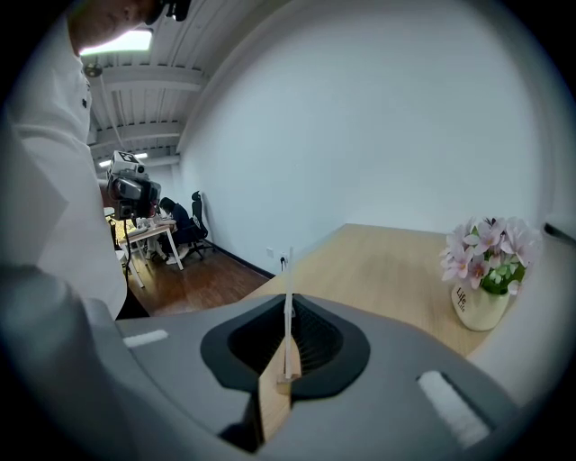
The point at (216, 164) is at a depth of 1.61 m.
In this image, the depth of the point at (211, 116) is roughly 1.44 m.
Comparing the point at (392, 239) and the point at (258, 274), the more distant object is the point at (258, 274).
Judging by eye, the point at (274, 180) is 1.04 m from the camera.
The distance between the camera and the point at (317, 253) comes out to 0.47 m.
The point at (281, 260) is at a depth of 1.29 m.
